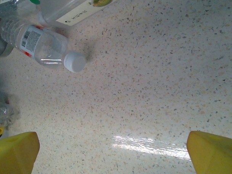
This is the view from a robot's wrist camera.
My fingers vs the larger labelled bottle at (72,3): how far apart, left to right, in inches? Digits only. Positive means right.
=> -2.1
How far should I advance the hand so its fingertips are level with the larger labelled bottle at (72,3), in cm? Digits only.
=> 16.0
